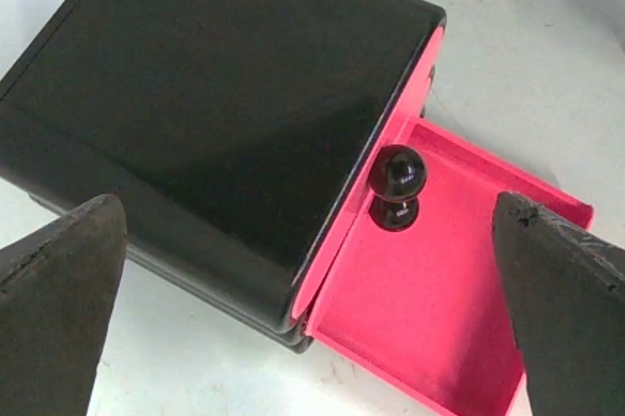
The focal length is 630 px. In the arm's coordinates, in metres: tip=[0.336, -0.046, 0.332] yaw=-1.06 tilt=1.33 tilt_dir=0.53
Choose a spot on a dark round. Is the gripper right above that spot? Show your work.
Dark round: at (399, 172)
Spot straight below the gripper: (341, 350)
Error right in the picture ≈ 0.035 m
Error up in the picture ≈ 0.072 m
Picture right, in the arm's axes = (cos(yaw), sin(yaw)) = (cos(-1.06), sin(-1.06)) = (0.489, -0.872)
Picture up, in the arm's axes = (-sin(yaw), cos(yaw)) = (0.872, 0.489)
Move = error right · picture right + error up · picture up = 0.035 · (0.489, -0.872) + 0.072 · (0.872, 0.489) = (0.080, 0.005) m
Goal = tip + move = (0.336, -0.046) + (0.080, 0.005) = (0.416, -0.041) m
Distance to move = √(0.080² + 0.005²) = 0.080 m
Lined up (within 0.02 m)? 0.080 ≥ 0.02, so no
